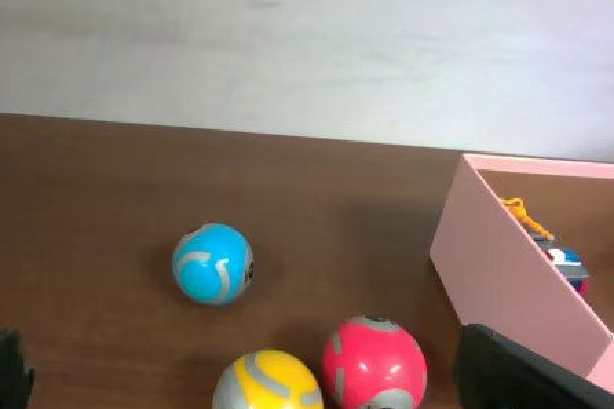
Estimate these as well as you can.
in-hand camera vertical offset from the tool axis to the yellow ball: down by 118 mm
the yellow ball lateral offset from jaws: right by 11 mm
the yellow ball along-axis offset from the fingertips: 79 mm
